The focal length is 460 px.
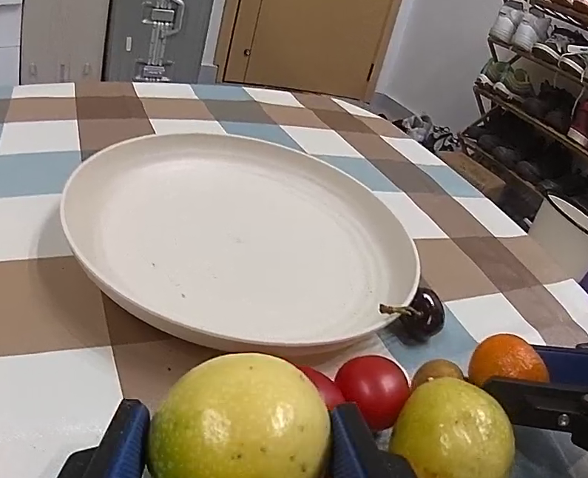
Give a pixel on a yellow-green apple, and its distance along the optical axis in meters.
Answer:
[238, 443], 0.098 meters

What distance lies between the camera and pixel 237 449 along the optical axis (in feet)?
0.318

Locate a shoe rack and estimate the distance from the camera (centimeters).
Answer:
[567,75], 132.8 centimeters

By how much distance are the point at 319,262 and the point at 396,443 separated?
148mm

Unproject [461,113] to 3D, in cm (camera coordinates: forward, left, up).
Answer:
(229.2, -91.4, 69.0)

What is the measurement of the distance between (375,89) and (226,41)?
3.604ft

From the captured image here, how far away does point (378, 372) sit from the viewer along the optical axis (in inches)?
6.75

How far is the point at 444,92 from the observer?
2406mm

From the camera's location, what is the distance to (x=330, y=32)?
2.541m

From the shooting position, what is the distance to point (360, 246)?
293 mm

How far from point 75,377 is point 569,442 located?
26.1cm

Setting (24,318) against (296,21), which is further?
(296,21)

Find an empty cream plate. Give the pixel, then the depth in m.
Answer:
[176,178], 0.311 m

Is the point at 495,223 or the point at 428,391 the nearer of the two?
the point at 428,391

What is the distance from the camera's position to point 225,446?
3.81 inches

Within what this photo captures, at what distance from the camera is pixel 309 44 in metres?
2.538

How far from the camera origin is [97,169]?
0.872 ft

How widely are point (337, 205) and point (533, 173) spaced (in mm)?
1484

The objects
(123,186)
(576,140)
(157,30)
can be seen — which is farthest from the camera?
(157,30)

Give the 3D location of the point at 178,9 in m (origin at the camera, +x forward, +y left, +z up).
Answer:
(1.467, 0.388, 0.845)
